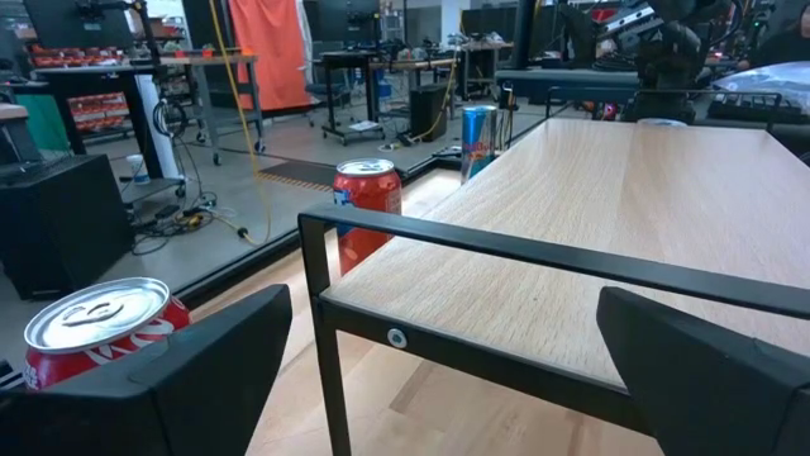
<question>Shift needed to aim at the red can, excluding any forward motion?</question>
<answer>146 mm to the left and 45 mm down should do it.</answer>
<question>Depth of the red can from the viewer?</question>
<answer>Somewhere near 176 mm.</answer>
